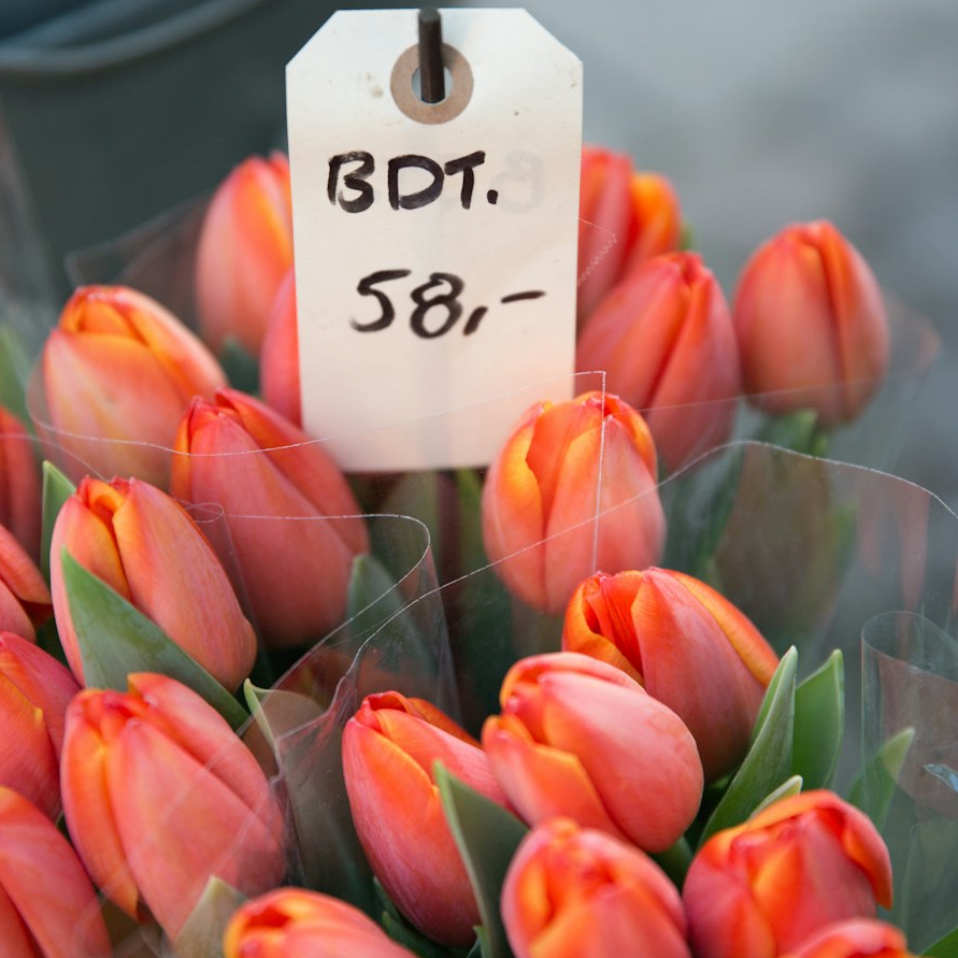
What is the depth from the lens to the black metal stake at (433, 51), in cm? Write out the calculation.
Edge pixels: (429, 8), (432, 105)
Physical span parallel to the image plane ≈ 2.7 cm
Span in pixels = √((432 − 429)² + (105 − 8)²) = 97 px
Focal length ≈ 1540 px
Distance from the camera = focal length × physical span ÷ span in pixels = 1540 × 2.7 ÷ 97 = 42.9 cm
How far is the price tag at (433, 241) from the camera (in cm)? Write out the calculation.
Edge pixels: (448, 9), (448, 470)
Physical span parallel to the image plane ≈ 14.0 cm
Span in pixels = 470 − 9 = 461 px
Distance from the camera = focal length × physical span ÷ span in pixels = 1540 × 14.0 ÷ 461 = 46.8 cm
